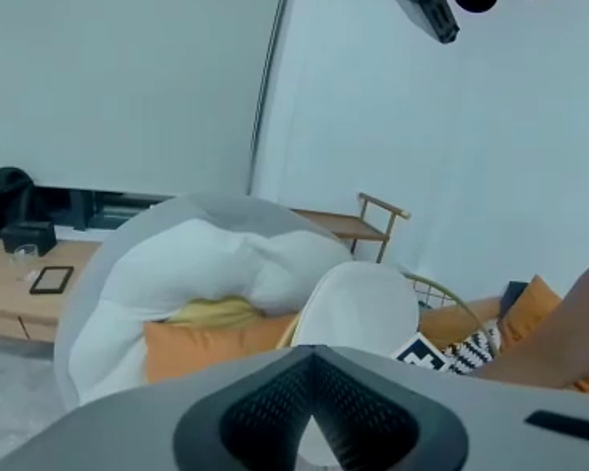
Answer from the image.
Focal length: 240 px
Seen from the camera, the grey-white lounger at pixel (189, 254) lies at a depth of 17.1 inches.
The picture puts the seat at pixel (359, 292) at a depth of 18.2 inches.
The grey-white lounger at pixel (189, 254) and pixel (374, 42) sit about 47.4 inches from each other.
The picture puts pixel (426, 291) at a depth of 51.1 inches.
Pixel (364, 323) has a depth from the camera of 17.9 inches.
